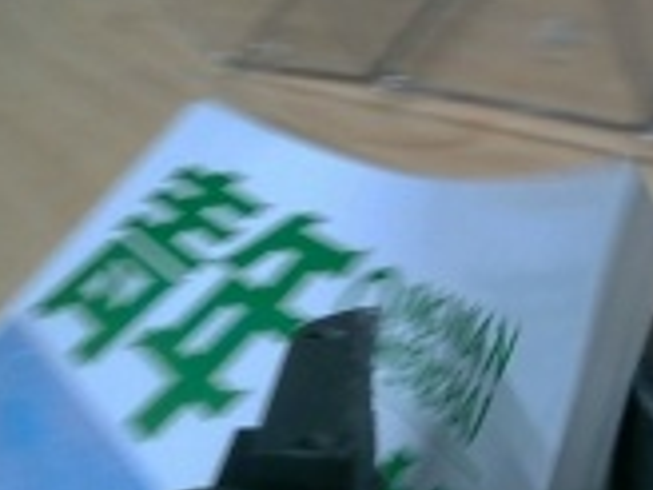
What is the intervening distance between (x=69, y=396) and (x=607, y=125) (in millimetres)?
148

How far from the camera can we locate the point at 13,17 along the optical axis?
0.463 metres

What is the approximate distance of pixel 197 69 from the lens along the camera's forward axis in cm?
30.0

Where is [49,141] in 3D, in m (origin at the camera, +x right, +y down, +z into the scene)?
(-0.102, -0.038, 0.341)

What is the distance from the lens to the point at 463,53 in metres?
0.216

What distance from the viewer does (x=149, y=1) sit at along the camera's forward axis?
14.33 inches

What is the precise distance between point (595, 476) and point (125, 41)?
0.998ft

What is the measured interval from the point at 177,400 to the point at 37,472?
46 millimetres

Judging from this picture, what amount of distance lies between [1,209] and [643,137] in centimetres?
24.2

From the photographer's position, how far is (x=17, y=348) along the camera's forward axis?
0.257 metres

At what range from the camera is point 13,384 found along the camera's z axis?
0.249 meters

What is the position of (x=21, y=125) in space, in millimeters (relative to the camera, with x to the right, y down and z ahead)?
(-120, -47, 367)

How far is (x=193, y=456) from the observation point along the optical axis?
0.185 m

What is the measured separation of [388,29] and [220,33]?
0.268 ft

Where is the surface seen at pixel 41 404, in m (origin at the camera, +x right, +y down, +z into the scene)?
(-0.074, 0.043, 0.233)

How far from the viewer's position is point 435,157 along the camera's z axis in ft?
0.652

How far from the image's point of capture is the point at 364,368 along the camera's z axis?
0.092 metres
